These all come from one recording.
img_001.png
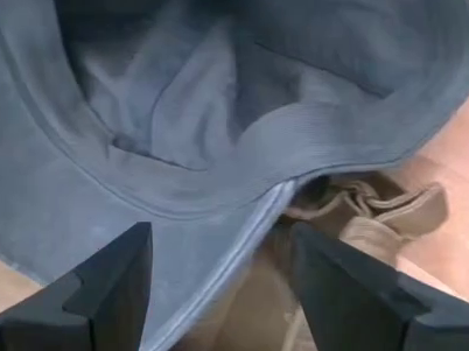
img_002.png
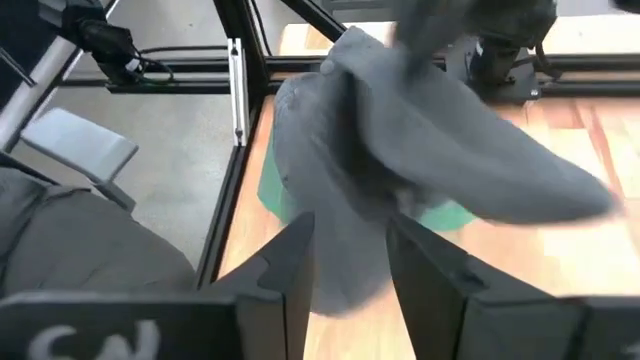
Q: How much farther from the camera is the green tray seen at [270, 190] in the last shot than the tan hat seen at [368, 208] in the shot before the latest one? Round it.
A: 9 in
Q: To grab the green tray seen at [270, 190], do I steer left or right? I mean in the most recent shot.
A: left
